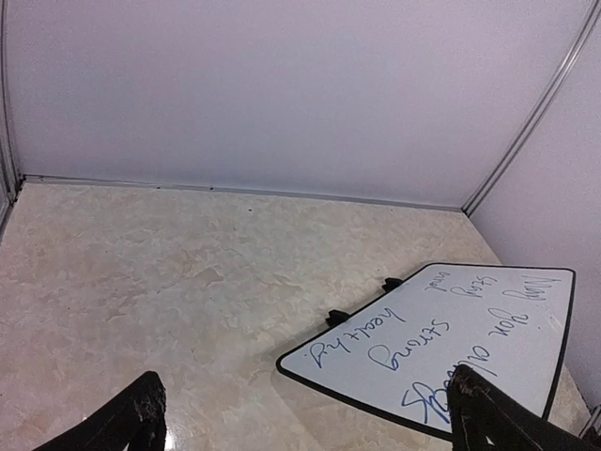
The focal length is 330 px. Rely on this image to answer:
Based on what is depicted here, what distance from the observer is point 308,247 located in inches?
22.91

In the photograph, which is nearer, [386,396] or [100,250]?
[386,396]

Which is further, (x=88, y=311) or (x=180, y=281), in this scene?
(x=180, y=281)

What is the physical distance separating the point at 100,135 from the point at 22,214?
18.6cm

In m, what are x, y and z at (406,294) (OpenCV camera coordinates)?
(0.167, 0.109, 0.504)

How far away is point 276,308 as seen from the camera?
1.531ft

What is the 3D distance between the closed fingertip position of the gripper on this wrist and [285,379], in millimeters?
330

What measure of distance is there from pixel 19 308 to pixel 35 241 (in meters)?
0.117

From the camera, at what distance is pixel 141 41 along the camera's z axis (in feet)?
1.273

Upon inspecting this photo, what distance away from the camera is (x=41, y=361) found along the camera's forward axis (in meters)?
0.280

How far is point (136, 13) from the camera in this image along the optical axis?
0.356 meters

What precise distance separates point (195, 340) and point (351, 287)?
0.274 metres

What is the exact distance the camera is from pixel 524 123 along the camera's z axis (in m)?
0.773

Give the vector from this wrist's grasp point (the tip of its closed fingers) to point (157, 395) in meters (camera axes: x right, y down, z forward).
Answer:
(-0.047, 0.003, -0.005)

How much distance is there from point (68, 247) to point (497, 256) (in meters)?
1.064

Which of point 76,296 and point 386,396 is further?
point 76,296

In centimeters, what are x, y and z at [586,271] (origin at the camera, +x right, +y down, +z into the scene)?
(73.2, 11.5, 62.6)

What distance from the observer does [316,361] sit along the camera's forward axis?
36.3cm

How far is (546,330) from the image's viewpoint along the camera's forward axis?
0.296 meters

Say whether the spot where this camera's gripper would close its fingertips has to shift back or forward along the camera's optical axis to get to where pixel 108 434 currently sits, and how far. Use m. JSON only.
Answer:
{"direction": "back", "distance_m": 0.034}

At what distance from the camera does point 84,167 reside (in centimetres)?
49.8

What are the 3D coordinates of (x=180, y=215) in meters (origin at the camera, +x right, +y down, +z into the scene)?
(-0.200, -0.017, 0.527)

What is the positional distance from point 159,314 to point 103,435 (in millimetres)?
365

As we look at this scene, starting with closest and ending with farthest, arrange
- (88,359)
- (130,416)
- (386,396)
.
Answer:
(130,416) < (386,396) < (88,359)

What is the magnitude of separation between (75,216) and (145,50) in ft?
0.905

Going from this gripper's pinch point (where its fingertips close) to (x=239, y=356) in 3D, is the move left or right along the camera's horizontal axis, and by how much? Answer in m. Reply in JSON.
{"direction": "left", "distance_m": 0.079}

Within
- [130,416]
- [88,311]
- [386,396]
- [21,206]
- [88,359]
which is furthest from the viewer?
[21,206]
